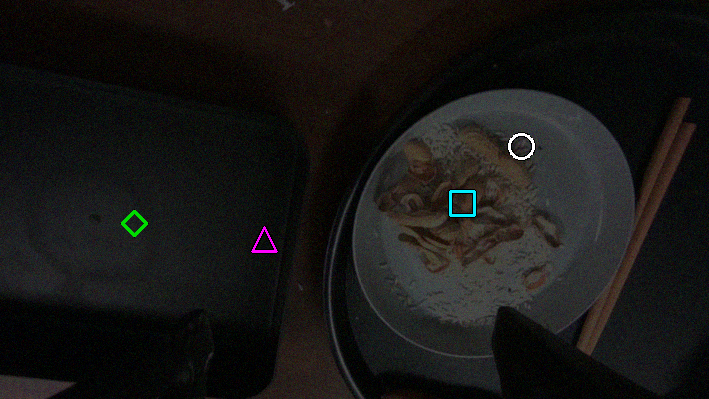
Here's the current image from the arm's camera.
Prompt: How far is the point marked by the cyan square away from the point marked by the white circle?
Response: approximately 5 cm

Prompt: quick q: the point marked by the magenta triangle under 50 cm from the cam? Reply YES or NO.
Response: YES

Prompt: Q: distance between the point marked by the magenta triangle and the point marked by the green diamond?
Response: approximately 8 cm

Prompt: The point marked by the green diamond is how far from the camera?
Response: approximately 24 cm

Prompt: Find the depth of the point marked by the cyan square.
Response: approximately 24 cm

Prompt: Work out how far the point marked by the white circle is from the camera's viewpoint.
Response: approximately 23 cm

